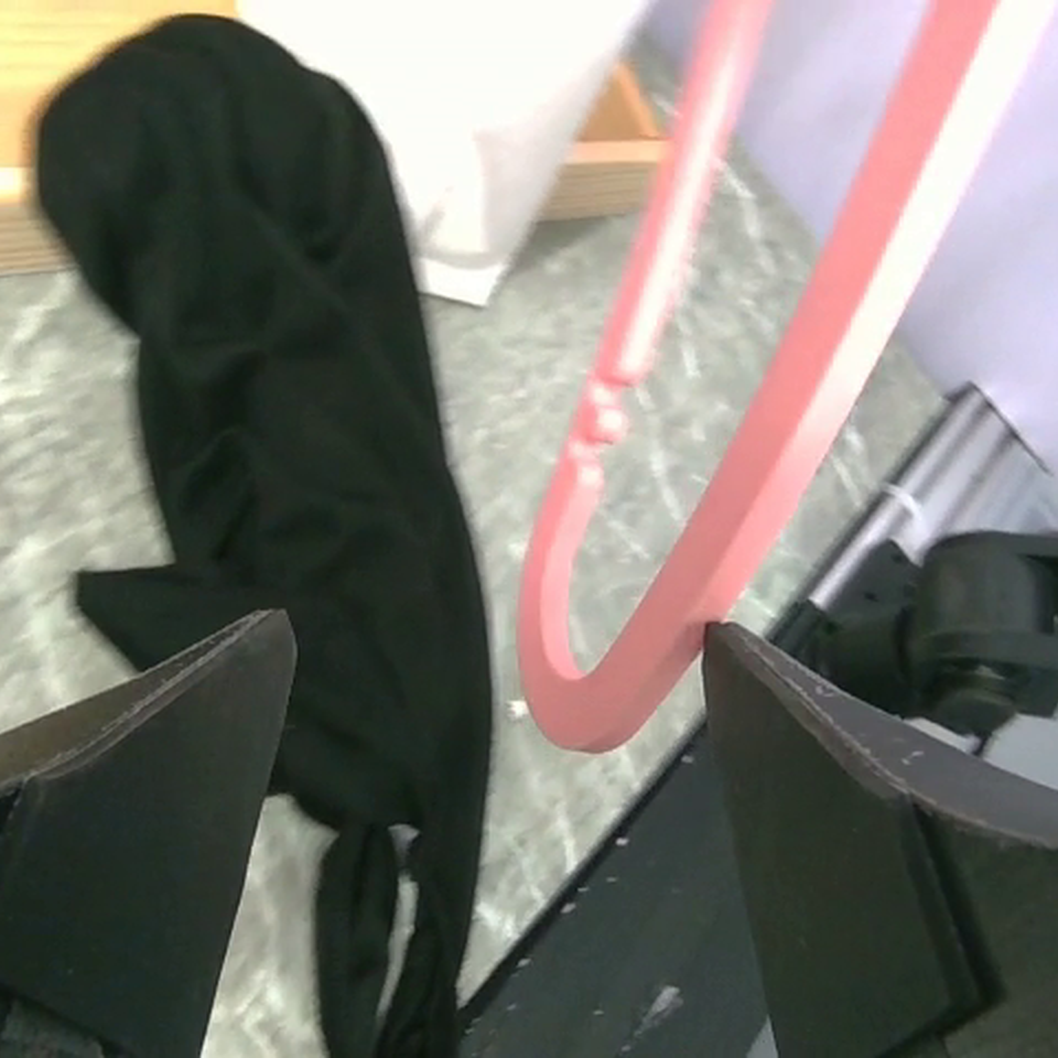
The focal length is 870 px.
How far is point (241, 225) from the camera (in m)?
0.366
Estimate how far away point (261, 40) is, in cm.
37.6
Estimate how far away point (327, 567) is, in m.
0.362
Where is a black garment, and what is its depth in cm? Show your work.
Location: (217, 197)
Opposite edges: (77, 587), (460, 505)
Span in pixels = √((460 - 77)² + (587 - 505)²) = 392 px
Physical span ≈ 16.1 cm
Depth = focal length × physical span / span in pixels = 870 × 16.1 / 392 = 35.7 cm
